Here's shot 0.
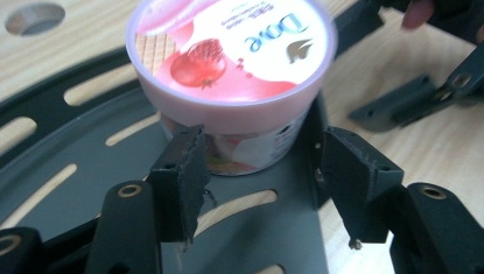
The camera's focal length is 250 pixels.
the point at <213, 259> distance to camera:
13.1 cm
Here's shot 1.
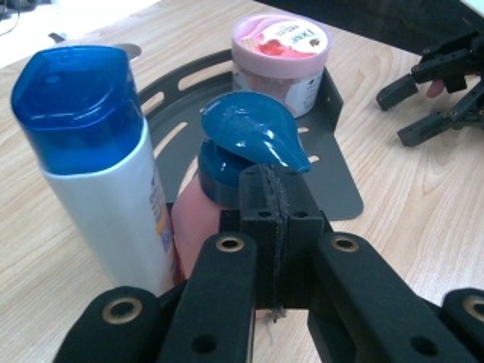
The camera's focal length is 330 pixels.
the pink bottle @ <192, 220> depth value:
14.5 cm
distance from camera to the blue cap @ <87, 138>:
9.2 cm
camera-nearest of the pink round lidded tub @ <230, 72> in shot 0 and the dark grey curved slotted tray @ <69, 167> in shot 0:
the pink round lidded tub
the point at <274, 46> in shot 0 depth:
11.3 cm
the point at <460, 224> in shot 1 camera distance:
26.9 cm
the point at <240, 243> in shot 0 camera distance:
13.6 cm
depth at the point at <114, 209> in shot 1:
11.1 cm
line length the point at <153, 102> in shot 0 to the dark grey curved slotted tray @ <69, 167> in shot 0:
8.4 cm
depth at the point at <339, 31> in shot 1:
48.6 cm
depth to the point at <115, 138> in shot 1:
9.8 cm
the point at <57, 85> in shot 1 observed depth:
9.3 cm
